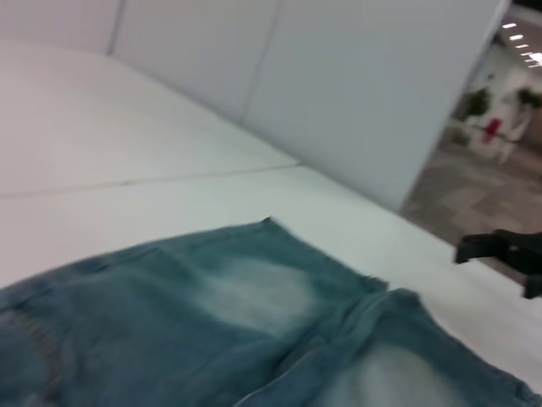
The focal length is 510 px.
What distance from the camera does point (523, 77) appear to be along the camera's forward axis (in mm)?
5623

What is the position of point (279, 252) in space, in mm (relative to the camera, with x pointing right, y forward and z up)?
(18, 616, -55)

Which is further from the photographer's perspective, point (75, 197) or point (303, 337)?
point (75, 197)

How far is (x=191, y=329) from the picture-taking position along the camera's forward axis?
419mm

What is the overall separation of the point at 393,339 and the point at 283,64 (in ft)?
2.332

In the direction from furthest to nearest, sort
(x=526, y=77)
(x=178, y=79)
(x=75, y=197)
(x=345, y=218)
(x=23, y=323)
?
(x=526, y=77) > (x=178, y=79) > (x=345, y=218) > (x=75, y=197) > (x=23, y=323)

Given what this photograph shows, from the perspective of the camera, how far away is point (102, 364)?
0.349 m

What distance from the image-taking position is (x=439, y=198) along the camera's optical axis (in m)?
4.205

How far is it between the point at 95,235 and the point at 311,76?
26.50 inches

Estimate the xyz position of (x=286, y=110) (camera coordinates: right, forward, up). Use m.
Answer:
(0.046, 1.094, 0.202)

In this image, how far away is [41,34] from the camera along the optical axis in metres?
1.120

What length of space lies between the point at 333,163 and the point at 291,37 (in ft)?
0.889

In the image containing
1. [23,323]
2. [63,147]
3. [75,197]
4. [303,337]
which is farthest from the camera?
[63,147]

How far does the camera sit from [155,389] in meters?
0.348

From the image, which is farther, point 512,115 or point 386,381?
point 512,115

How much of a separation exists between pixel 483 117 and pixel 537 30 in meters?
1.032

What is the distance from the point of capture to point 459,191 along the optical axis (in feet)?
15.635

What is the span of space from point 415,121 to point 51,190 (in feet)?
2.180

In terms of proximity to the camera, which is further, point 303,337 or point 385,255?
point 385,255

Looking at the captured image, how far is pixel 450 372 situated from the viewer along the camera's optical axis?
0.512m

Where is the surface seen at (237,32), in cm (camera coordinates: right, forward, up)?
(-6.0, 112.5, 37.6)

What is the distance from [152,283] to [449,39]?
71.8cm

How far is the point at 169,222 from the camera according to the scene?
0.591 meters
